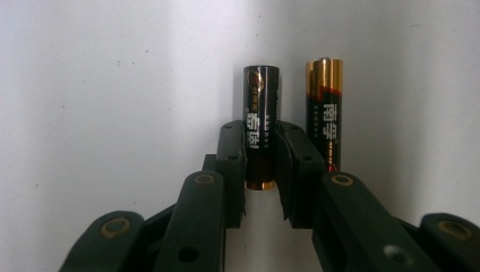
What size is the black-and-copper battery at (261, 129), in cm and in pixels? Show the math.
Physical size: about 4.3 cm
Endpoints: (261, 66), (261, 189)
Size in the image = 189 - 66 = 123 px
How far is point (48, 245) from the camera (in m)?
0.11
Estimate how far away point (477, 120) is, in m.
0.11
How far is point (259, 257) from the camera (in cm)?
11.9
